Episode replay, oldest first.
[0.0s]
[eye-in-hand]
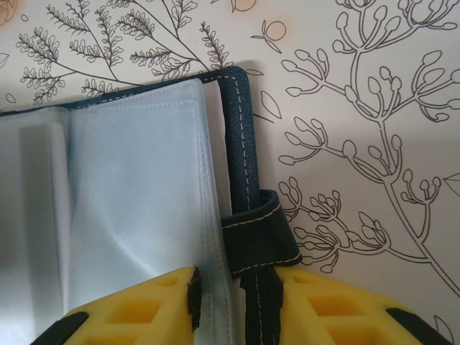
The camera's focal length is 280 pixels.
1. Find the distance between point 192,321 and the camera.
3.1 inches
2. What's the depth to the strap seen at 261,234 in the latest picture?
3.4 inches
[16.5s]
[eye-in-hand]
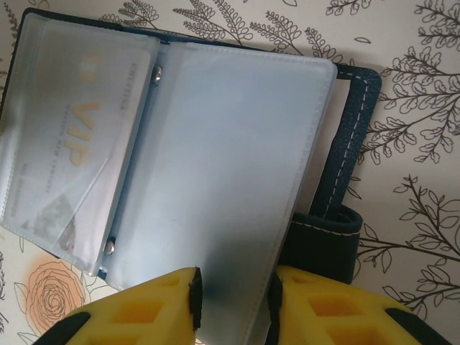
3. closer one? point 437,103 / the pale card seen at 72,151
Point 437,103
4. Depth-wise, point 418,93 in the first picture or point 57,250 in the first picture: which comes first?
Point 418,93 in the first picture
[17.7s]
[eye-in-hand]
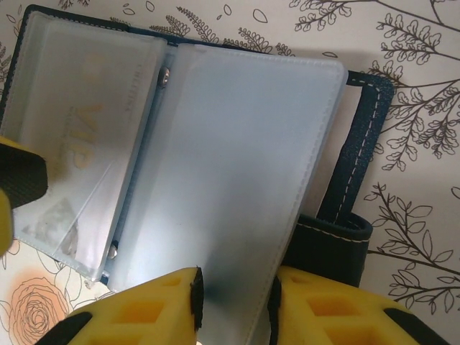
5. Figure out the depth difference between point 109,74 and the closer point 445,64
0.9 inches
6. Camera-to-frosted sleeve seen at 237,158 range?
3.5 inches
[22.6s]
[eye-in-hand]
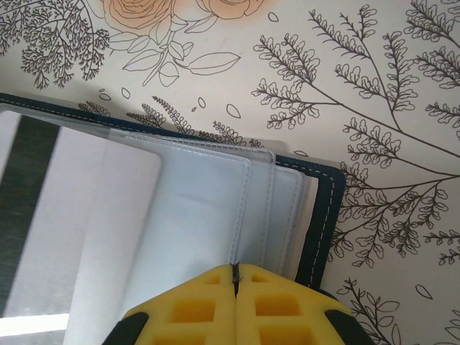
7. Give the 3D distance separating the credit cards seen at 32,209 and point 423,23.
6.3 inches
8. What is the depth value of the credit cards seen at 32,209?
4.5 inches
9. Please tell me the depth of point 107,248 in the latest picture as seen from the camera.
4.1 inches
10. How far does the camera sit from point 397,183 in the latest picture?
3.6 inches
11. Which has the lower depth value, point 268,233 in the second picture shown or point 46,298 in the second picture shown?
Point 268,233 in the second picture shown
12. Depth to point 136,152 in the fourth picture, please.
4.1 inches
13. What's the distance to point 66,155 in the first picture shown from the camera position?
4.3 inches
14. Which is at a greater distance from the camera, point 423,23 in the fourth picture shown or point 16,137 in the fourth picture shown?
Point 16,137 in the fourth picture shown
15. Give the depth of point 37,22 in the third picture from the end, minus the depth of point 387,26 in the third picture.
1.3 inches
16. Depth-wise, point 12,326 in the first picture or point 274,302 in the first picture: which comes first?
Point 274,302 in the first picture
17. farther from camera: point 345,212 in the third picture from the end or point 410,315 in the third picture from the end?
Point 345,212 in the third picture from the end
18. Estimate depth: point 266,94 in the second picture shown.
3.3 inches
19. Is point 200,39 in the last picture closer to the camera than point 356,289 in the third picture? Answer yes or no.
No
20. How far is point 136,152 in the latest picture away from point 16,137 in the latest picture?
2.4 inches
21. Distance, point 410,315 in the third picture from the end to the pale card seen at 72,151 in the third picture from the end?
4.8 inches
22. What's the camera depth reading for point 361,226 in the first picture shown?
3.4 inches
